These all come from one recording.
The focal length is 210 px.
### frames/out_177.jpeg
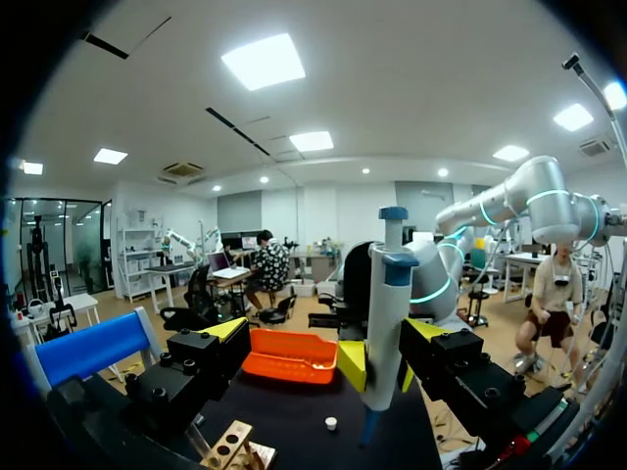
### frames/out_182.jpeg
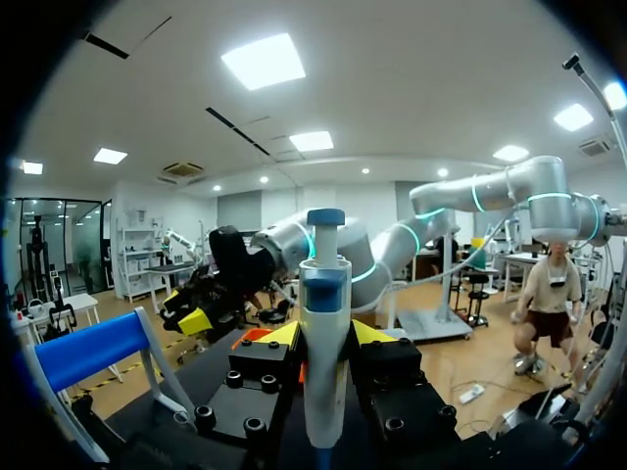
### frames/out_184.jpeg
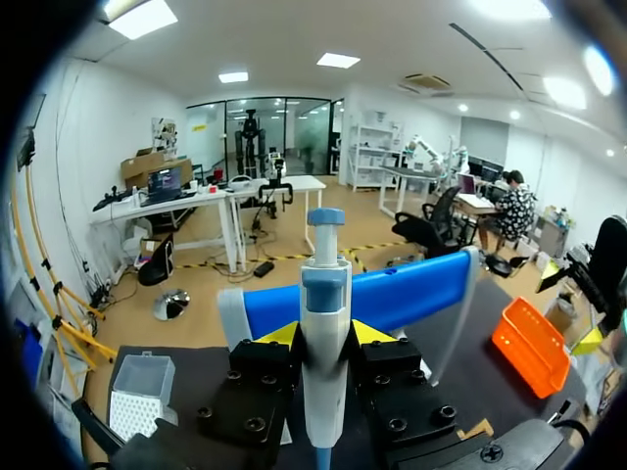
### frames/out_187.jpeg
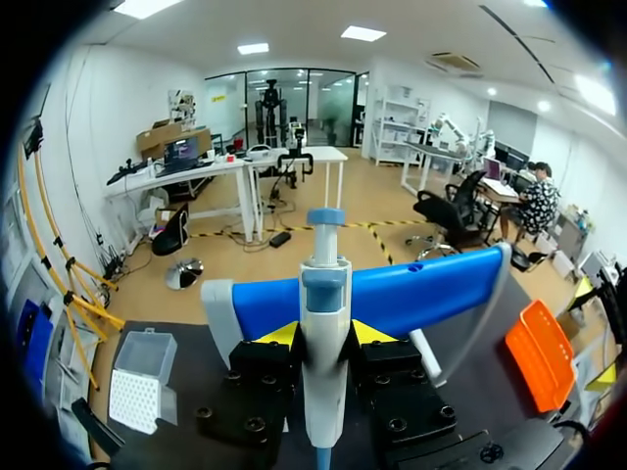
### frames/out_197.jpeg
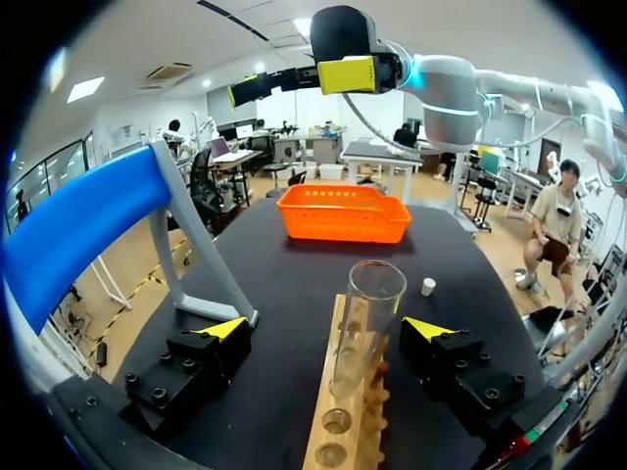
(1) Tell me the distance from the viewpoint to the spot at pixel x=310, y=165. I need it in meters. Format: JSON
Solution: {"answer_m": 3.54}
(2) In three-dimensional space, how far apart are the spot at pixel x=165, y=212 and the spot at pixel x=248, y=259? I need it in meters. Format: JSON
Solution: {"answer_m": 0.23}
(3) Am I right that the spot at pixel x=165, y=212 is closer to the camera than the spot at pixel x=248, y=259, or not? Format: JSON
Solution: {"answer": true}
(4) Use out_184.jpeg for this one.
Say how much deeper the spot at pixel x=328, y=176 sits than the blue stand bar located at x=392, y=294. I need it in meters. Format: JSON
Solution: {"answer_m": 5.38}
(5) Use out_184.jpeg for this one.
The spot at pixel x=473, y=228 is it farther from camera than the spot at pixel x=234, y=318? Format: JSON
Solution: {"answer": true}
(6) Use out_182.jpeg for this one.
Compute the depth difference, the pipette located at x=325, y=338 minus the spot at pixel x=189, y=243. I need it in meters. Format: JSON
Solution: {"answer_m": -2.33}
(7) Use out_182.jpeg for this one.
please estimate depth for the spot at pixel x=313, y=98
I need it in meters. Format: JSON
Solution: {"answer_m": 1.86}
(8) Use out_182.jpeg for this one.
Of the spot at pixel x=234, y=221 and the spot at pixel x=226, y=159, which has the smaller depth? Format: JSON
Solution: {"answer": "spot at pixel x=226, y=159"}
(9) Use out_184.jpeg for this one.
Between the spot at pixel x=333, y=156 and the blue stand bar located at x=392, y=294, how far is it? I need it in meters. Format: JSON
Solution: {"answer_m": 5.75}
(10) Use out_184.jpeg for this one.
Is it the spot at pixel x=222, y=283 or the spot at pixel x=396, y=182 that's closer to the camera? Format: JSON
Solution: {"answer": "spot at pixel x=222, y=283"}
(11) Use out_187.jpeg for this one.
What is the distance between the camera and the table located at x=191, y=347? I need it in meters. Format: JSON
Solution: {"answer_m": 0.31}
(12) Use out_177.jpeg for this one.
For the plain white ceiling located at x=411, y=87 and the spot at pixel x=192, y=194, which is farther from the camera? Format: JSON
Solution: {"answer": "spot at pixel x=192, y=194"}
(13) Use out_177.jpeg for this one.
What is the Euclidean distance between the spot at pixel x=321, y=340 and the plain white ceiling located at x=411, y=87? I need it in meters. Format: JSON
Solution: {"answer_m": 2.33}
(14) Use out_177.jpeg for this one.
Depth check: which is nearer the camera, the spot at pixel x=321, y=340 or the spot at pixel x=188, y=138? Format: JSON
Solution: {"answer": "spot at pixel x=321, y=340"}
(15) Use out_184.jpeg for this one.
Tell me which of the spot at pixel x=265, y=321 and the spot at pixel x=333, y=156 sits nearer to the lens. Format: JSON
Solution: {"answer": "spot at pixel x=265, y=321"}
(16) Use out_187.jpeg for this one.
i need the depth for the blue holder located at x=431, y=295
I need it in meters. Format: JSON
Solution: {"answer_m": 0.16}
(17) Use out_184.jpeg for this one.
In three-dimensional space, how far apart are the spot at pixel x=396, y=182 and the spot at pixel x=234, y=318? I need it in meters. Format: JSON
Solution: {"answer_m": 5.12}
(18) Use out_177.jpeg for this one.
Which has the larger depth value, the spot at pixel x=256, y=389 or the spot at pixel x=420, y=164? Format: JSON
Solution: {"answer": "spot at pixel x=420, y=164"}
